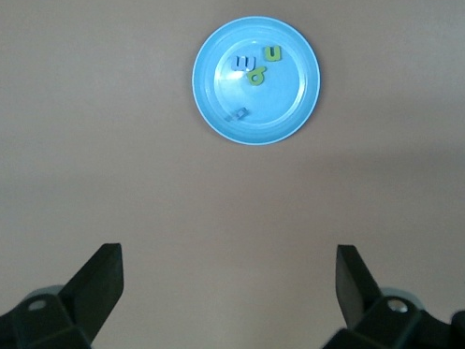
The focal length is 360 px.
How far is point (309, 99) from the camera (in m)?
0.568
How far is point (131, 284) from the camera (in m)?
0.648
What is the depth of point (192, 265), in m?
0.635
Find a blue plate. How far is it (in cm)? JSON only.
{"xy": [255, 72], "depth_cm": 57.6}
